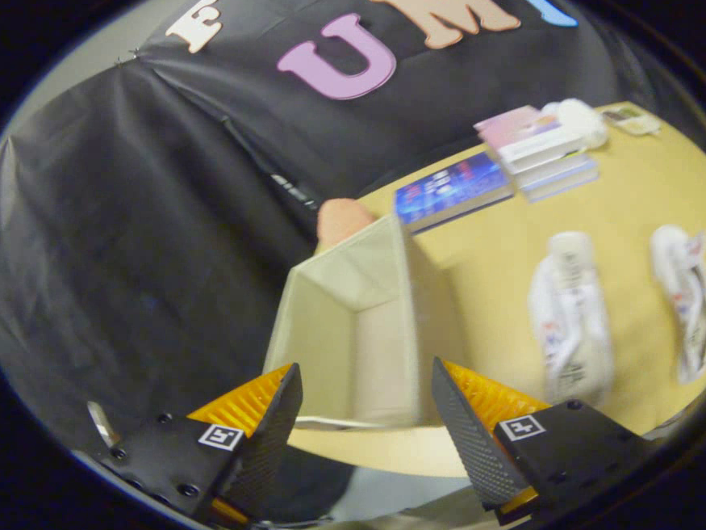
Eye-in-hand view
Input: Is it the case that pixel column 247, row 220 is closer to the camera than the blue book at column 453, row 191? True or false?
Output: False
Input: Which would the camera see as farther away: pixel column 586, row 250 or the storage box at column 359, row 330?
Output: The storage box at column 359, row 330
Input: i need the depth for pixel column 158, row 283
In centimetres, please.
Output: Around 52.9 cm
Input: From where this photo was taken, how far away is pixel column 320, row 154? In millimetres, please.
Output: Around 824 mm
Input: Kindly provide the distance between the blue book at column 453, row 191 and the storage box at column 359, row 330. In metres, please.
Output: Around 0.357 m
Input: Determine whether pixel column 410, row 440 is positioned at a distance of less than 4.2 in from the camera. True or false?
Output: False
